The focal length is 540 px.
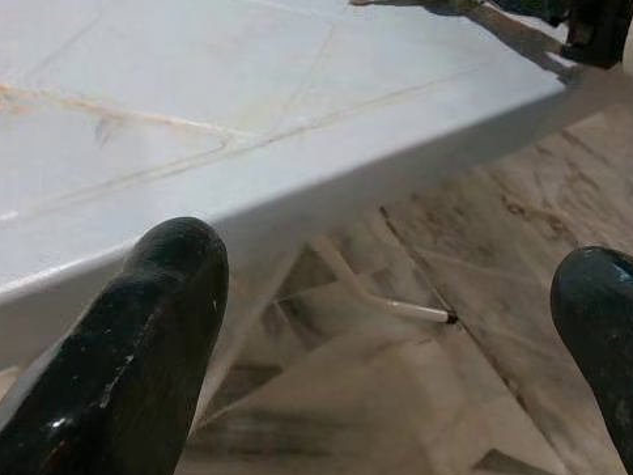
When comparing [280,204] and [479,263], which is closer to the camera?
[280,204]

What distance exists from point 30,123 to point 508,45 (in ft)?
0.817

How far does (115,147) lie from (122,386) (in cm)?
16.8

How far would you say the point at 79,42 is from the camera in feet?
0.821

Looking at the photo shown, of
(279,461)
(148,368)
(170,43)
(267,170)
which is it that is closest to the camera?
(148,368)

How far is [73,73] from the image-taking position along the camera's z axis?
236 millimetres

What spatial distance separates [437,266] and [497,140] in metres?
0.813

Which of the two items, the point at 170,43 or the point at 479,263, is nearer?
the point at 170,43

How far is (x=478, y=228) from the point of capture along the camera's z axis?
1.157 m

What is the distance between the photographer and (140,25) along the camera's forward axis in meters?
0.266

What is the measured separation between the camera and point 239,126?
0.751ft

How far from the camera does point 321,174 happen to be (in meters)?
0.221

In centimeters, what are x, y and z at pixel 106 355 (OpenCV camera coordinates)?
(-2.4, 1.4, 6.3)

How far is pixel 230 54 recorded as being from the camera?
0.858 ft

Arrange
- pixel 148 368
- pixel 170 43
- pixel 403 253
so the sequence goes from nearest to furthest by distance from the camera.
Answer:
1. pixel 148 368
2. pixel 170 43
3. pixel 403 253

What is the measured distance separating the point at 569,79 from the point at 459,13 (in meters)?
0.079

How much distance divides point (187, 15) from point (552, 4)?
0.183 metres

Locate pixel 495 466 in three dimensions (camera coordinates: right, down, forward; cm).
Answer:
(29.5, 37.9, 86.8)

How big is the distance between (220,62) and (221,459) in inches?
28.71

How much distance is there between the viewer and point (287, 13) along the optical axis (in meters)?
0.294

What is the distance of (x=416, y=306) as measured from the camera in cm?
94.9

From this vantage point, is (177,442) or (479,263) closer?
(177,442)

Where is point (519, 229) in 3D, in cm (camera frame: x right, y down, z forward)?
(45.8, -1.7, 117.5)
